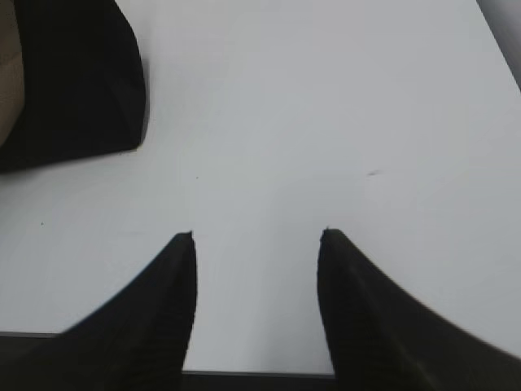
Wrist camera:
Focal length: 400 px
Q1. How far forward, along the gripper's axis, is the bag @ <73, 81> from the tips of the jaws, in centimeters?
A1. 27.8 centimeters

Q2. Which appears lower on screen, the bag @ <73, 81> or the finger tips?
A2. the finger tips

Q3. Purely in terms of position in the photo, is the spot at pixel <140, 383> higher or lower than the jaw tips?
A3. lower

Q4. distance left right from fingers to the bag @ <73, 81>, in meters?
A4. left: 0.164 meters

